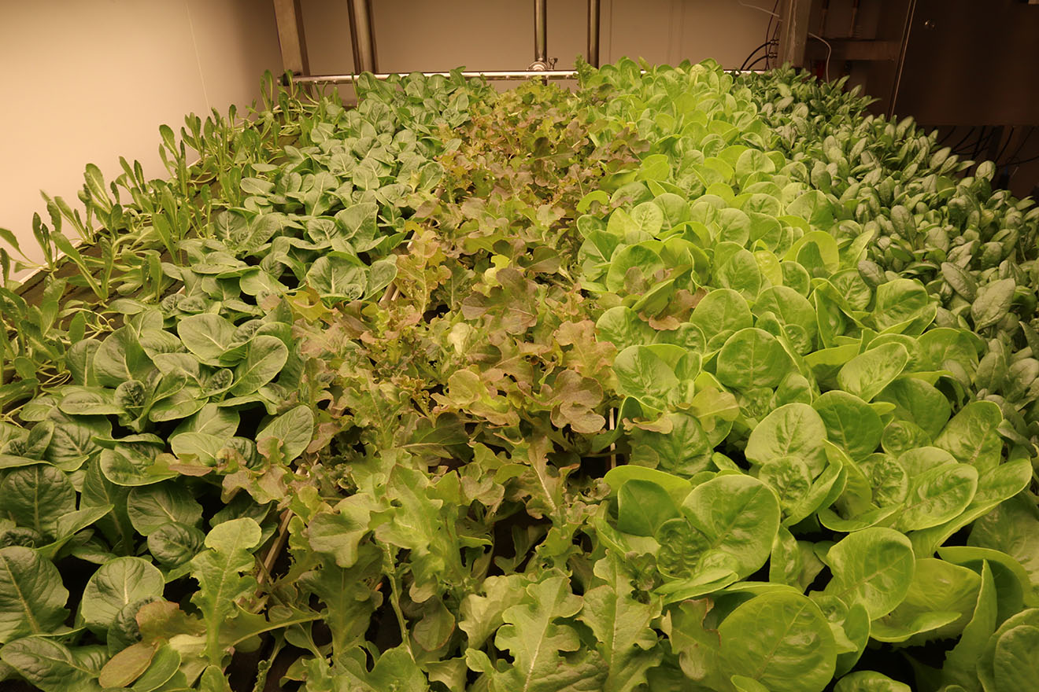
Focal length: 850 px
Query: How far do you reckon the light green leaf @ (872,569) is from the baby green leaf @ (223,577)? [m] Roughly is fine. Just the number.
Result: 0.43
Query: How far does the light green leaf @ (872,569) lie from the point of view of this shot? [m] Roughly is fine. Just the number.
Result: 0.54
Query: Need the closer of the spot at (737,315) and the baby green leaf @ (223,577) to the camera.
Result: baby green leaf @ (223,577)
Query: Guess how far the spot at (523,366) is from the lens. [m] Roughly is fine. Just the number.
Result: 0.78
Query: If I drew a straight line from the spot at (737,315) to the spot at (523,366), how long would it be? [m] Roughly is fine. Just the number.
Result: 0.20
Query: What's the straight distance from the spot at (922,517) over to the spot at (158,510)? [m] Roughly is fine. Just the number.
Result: 0.56
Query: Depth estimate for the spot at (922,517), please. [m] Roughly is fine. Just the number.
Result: 0.57
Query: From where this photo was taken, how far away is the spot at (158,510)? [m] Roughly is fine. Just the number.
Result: 0.67
